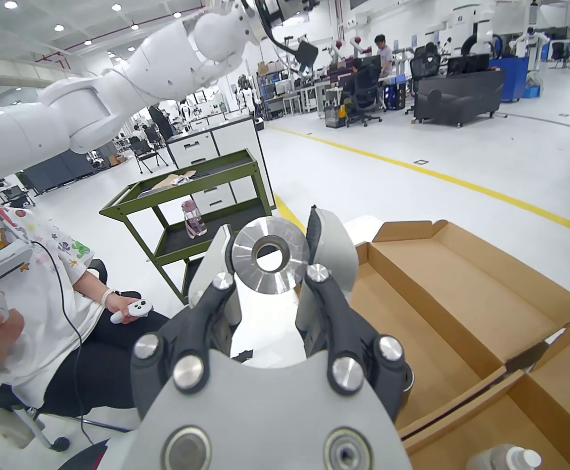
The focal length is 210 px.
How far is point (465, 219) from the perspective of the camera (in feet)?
4.42

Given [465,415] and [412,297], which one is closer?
[465,415]

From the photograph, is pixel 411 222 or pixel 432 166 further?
pixel 432 166

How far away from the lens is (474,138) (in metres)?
2.26

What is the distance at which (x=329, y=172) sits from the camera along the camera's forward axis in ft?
8.34

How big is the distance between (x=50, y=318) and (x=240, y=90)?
621.9cm

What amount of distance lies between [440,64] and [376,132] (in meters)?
1.29

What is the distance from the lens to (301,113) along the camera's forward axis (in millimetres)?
6049

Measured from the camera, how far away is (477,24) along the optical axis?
217.0 centimetres

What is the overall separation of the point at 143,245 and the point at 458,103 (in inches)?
145.58

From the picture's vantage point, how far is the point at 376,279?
489 mm

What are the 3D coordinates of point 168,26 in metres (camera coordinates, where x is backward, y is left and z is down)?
(-0.373, 0.202, -0.371)

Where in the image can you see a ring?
[268,234]

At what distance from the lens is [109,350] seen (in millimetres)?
613

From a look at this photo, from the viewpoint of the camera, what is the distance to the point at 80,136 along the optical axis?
0.37 metres

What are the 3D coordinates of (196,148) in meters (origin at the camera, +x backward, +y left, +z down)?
(-1.711, 0.652, -0.618)

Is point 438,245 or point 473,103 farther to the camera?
point 473,103

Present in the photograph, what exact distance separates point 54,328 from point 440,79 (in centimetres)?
414.7
